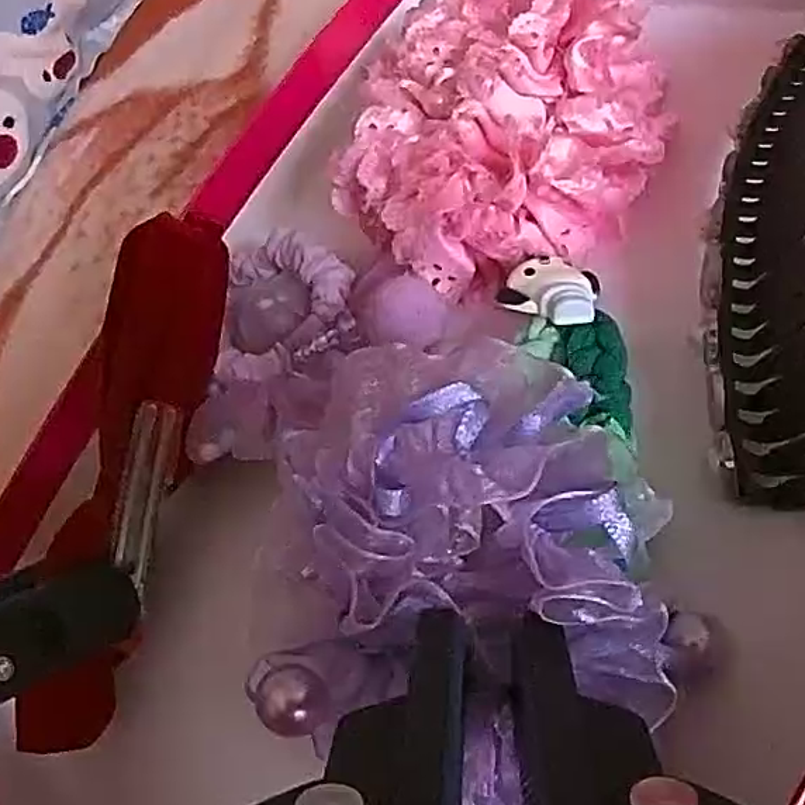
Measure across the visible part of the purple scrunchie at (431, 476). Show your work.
True span ≈ 6.5 cm
Edge pixels: (317, 744), (582, 428)
Span in the image = √((582 − 317)² + (744 − 428)²) = 412 px
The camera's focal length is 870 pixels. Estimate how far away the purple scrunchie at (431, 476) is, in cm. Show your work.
Depth = focal length × true span ÷ span in the image = 870 × 6.5 ÷ 412 = 13.7 cm
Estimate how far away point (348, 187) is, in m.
0.200
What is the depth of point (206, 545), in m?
0.208
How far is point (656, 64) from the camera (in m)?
0.200
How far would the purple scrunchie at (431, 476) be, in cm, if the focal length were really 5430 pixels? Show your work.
Depth = focal length × true span ÷ span in the image = 5430 × 6.5 ÷ 412 = 85.7 cm
